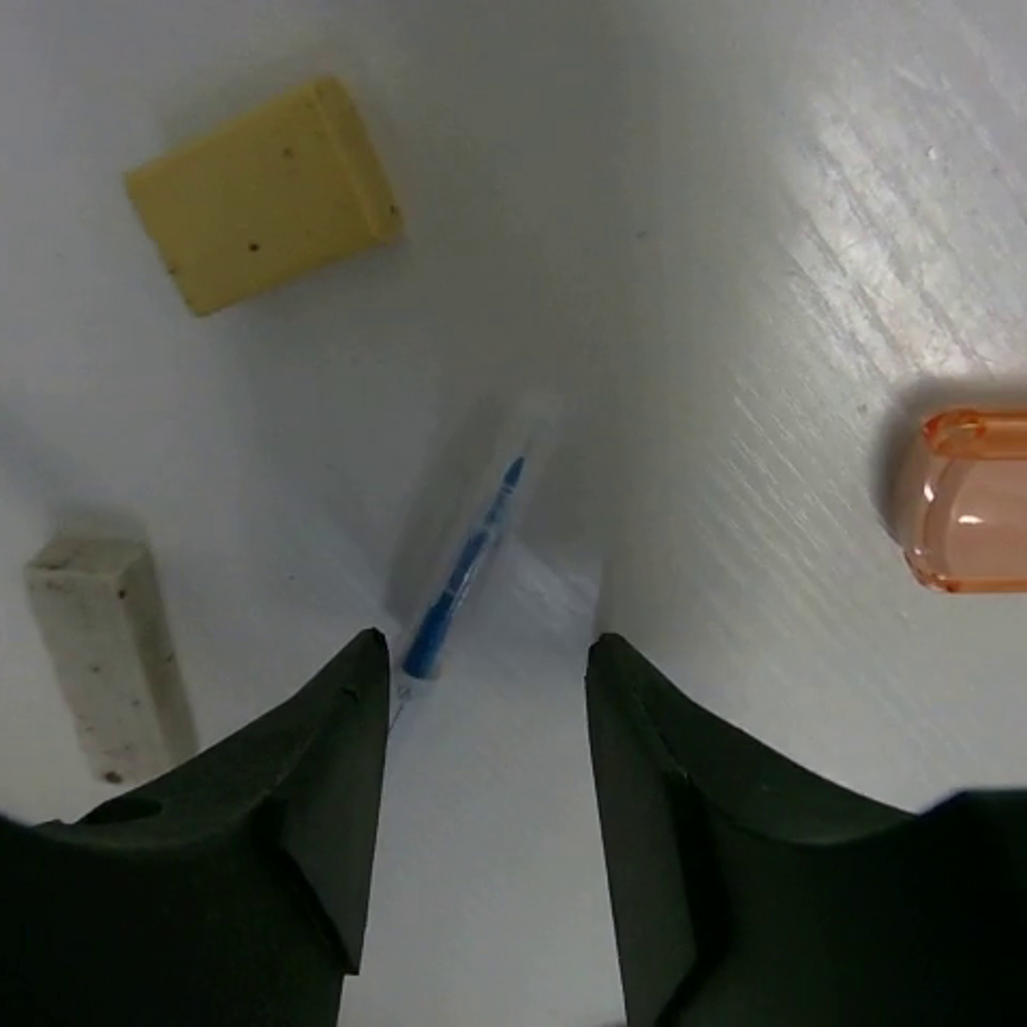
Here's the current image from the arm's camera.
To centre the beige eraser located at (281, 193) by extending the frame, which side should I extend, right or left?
left

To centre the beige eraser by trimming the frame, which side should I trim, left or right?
right

